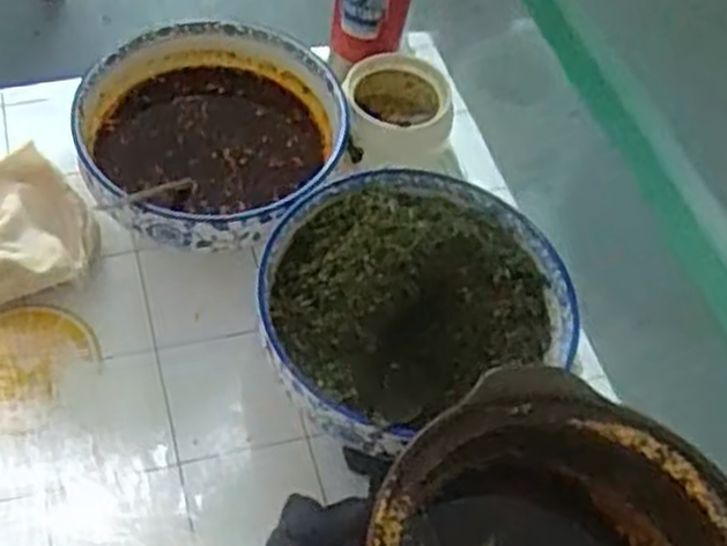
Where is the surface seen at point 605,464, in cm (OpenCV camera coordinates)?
(15.5, 12.5, 64.2)

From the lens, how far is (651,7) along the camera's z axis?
856 millimetres

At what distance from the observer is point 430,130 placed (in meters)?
0.819

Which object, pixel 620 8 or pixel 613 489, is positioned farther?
pixel 620 8

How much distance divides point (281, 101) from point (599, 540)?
18.00 inches

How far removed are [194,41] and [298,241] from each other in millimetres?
234

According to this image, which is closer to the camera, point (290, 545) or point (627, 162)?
point (290, 545)

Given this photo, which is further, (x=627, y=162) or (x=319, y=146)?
(x=627, y=162)

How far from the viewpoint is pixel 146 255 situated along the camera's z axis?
0.780 metres

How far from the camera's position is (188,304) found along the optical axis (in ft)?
2.472

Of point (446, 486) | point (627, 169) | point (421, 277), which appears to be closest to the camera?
point (446, 486)

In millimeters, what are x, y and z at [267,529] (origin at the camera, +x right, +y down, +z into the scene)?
(-71, 183, 665)

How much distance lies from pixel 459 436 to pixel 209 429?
8.45 inches

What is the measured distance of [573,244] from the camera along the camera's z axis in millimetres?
920

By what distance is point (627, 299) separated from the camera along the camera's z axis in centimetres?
93.8

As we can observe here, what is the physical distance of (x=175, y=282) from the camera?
2.523 feet

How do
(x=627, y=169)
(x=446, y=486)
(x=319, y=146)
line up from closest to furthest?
(x=446, y=486) < (x=319, y=146) < (x=627, y=169)

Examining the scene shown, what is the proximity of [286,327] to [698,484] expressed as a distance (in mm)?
279

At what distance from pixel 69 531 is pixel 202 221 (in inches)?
9.64

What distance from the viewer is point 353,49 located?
0.845 metres

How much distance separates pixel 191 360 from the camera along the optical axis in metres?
0.729

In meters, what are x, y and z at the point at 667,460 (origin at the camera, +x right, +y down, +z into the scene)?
(0.178, 0.112, 0.589)

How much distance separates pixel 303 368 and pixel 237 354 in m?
0.097
